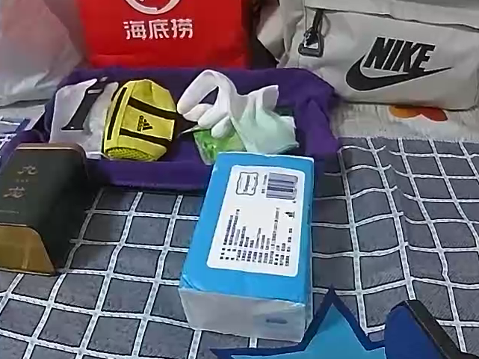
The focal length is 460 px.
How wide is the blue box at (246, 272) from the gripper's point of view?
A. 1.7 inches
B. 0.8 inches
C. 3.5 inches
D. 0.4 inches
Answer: C.
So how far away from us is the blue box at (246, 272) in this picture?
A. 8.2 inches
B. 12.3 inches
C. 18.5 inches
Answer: B.
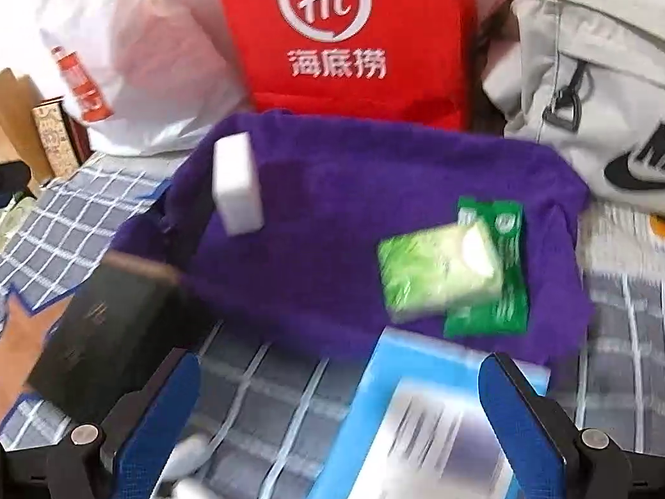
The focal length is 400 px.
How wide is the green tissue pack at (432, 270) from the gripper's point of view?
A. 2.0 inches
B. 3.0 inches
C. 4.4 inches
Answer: B.
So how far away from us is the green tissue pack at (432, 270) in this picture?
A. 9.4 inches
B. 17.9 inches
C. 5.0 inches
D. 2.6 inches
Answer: A.
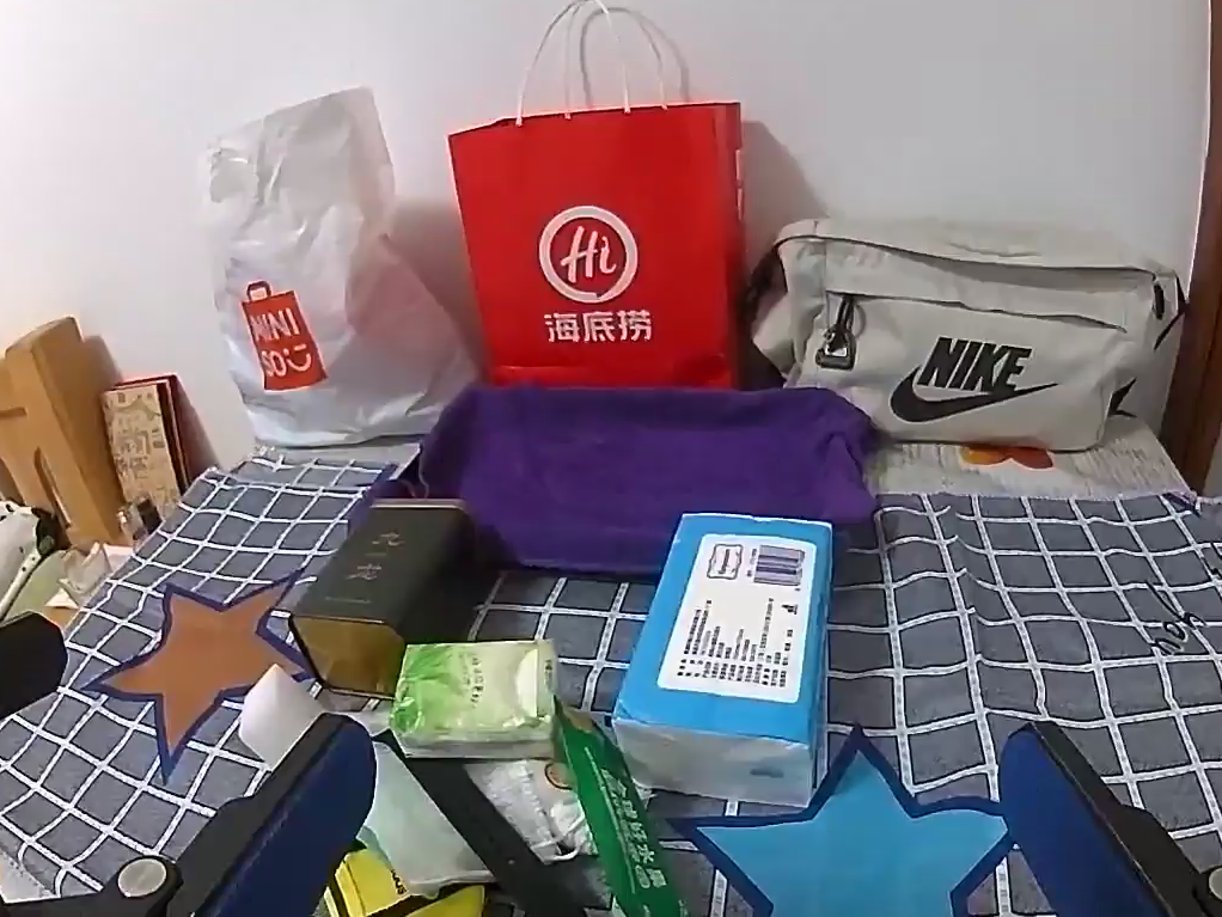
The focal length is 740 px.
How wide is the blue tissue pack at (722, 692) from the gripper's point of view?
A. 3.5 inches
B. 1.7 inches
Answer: A.
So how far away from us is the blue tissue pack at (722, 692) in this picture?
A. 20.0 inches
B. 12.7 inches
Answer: B.
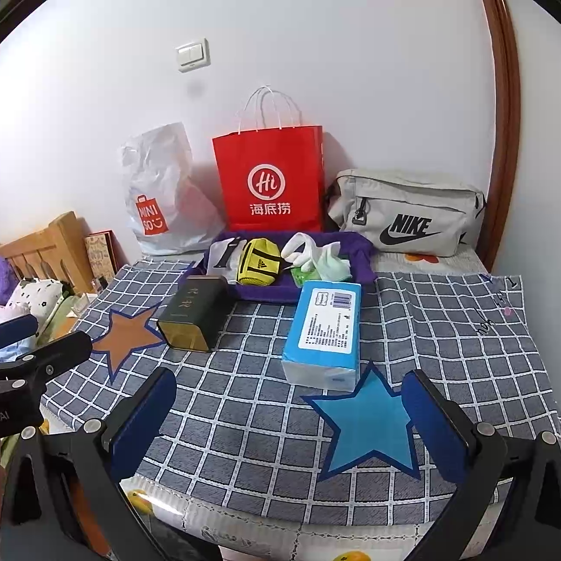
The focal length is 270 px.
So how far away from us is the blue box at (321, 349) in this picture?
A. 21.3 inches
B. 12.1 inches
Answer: B.
